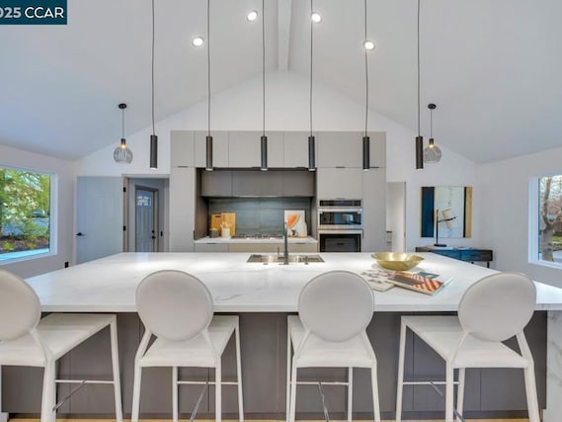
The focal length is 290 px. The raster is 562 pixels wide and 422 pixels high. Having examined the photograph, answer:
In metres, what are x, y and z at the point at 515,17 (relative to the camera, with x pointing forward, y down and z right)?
(2.18, -1.47, 1.78)

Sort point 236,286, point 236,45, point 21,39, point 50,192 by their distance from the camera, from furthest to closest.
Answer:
point 50,192 > point 236,45 > point 21,39 > point 236,286

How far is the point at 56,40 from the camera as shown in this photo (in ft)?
8.12

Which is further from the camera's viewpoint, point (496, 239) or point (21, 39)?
point (496, 239)

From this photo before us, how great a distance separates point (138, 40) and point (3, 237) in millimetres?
2859

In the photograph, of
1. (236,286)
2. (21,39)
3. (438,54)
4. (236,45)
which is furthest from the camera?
(236,45)

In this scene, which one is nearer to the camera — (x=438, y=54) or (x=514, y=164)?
(x=438, y=54)

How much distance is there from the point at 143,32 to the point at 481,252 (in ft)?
16.4

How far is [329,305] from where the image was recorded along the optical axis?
1.18m

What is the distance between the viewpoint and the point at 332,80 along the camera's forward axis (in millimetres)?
4175

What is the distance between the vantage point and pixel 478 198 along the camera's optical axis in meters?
4.40

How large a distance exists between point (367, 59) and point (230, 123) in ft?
6.80

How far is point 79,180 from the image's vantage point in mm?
4314

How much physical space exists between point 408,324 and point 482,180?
12.6 ft

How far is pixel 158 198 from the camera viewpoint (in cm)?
571

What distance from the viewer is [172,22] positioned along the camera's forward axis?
2802 millimetres

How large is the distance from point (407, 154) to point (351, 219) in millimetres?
1392

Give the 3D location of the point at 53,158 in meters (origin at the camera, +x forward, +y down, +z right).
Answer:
(4.10, -0.73, -3.18)

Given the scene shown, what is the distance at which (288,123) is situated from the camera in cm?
435

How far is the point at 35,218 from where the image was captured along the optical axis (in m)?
3.97

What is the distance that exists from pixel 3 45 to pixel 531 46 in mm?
4243

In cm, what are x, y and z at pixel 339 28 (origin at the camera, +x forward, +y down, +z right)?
(311, -197, 63)

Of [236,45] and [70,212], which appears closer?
[236,45]
